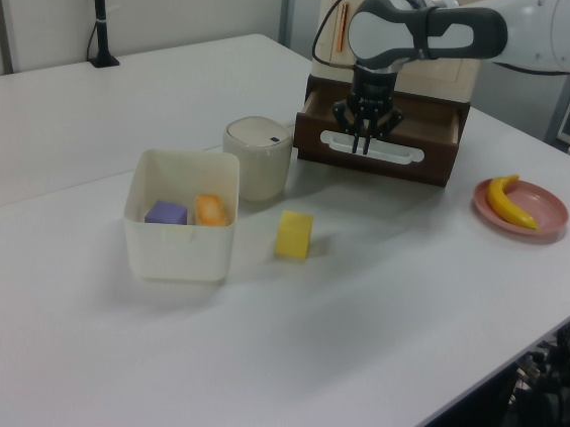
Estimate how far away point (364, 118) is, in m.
1.105
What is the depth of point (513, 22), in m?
0.717
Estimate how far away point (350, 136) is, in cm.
113.5
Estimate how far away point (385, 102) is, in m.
1.082
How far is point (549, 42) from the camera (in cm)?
69.7
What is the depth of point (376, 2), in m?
0.859
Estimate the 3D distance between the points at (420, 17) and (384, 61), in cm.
9.0
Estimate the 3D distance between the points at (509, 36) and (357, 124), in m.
0.410
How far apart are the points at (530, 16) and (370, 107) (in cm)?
40.7
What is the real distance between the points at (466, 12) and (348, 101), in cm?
36.5
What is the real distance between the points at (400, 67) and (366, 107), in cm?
10.0
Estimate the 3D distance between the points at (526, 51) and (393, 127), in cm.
39.7
